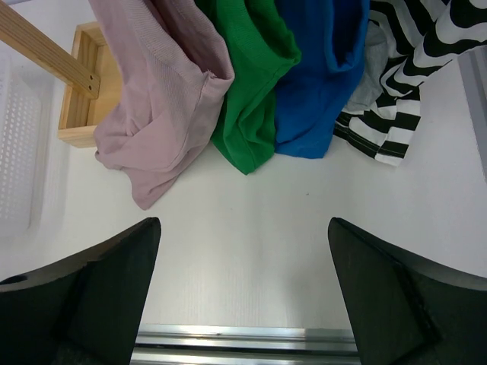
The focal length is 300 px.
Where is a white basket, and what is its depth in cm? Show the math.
Pixel: (19, 103)
Edge pixels: (20, 79), (20, 232)
Size in the image = 232 − 79 = 153 px
Physical size ≈ 27.2 cm
Depth = focal length × physical size ÷ size in the image = 300 × 27.2 ÷ 153 = 53.3 cm
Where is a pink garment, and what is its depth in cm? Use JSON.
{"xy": [170, 52], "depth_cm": 24.3}
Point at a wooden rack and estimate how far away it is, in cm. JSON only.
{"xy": [88, 71], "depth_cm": 55.3}
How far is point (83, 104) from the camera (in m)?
0.55
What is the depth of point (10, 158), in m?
0.49
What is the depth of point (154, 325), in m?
0.44
